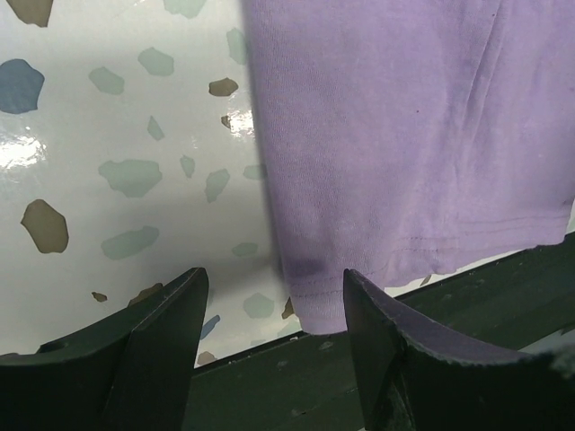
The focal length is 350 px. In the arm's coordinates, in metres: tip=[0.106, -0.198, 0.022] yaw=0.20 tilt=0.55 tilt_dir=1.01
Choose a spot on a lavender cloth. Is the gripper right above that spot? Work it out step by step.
Lavender cloth: pixel (416, 118)
Where the gripper would land: (261, 257)
Offset right in the picture ≈ 0.076 m
Offset up in the picture ≈ 0.058 m
Picture right, in the arm's axes = (cos(yaw), sin(yaw)) = (cos(0.20), sin(0.20)) = (0.980, 0.199)
Picture up, in the arm's axes = (-sin(yaw), cos(yaw)) = (-0.199, 0.980)
Move = offset right * picture right + offset up * picture up = 0.076 * (0.980, 0.199) + 0.058 * (-0.199, 0.980) = (0.063, 0.072) m
Goal = tip + move = (0.106, -0.198) + (0.063, 0.072) = (0.169, -0.126) m
Distance to move = sqrt(0.063^2 + 0.072^2) = 0.096 m
Lined up (within 0.02 m)? 0.096 >= 0.02, so no
